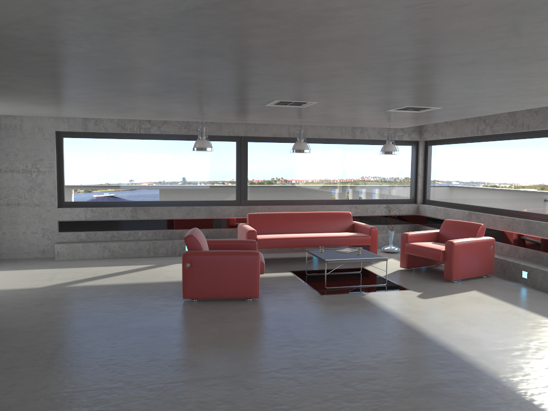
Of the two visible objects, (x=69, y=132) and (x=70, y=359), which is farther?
(x=69, y=132)

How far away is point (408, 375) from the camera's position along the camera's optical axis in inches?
164

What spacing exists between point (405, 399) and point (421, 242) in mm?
5105

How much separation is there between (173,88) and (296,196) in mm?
5850

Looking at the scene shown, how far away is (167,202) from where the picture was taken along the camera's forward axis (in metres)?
9.88

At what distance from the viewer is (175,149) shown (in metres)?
9.89

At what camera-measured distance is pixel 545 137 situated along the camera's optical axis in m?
7.78

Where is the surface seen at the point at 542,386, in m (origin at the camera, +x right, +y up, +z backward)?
(2.26, -1.52, -3.99)

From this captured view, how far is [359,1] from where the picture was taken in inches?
93.5

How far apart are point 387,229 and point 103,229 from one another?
6260 mm

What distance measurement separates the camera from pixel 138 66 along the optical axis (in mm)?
3962

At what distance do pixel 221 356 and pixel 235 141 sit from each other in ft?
20.5

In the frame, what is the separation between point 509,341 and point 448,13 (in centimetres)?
383

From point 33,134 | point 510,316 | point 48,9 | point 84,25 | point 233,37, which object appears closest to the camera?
point 48,9

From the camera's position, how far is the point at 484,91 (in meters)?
5.10

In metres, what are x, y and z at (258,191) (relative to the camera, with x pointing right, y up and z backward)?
(-0.35, 0.31, -10.40)

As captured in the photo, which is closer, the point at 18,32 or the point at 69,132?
the point at 18,32

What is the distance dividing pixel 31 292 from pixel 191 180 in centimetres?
411

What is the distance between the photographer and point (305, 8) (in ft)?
8.16

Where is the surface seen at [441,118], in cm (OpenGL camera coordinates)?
(278, 144, -786)

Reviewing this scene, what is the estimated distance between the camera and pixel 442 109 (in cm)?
671

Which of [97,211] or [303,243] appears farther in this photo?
[97,211]

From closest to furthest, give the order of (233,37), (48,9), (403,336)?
(48,9) < (233,37) < (403,336)
